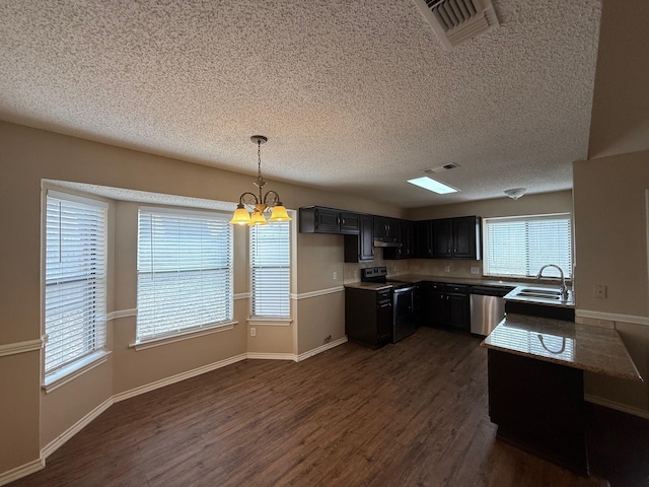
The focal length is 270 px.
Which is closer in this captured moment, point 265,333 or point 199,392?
point 199,392

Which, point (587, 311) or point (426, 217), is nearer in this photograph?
point (587, 311)

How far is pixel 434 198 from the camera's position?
5102mm

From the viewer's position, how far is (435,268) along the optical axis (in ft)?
20.0

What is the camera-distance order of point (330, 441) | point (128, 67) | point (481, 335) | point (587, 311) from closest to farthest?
point (128, 67) < point (330, 441) < point (587, 311) < point (481, 335)

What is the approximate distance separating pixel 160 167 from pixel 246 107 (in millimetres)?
1472

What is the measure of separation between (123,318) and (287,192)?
2480 millimetres

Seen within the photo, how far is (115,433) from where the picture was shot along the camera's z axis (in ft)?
7.85

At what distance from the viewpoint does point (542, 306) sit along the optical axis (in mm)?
2895

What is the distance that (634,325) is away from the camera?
99.3 inches

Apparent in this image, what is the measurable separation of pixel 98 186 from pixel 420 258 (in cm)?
576

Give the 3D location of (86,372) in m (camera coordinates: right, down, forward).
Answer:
(-2.29, 1.25, 2.57)

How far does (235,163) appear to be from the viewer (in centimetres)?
296

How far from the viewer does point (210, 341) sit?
3.62 m

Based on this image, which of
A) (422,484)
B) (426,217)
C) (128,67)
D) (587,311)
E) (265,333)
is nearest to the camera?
(128,67)

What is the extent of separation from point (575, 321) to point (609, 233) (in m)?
0.94

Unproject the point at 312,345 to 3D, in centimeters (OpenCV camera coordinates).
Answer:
(-18, 156, 409)

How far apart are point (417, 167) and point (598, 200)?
1.80 meters

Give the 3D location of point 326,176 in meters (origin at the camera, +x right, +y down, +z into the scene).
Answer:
(0.02, -0.88, 3.49)

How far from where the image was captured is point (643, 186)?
2510 millimetres

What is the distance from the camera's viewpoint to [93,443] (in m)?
2.27

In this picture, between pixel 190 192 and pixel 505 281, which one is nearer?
pixel 190 192

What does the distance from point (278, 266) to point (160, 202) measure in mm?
1730
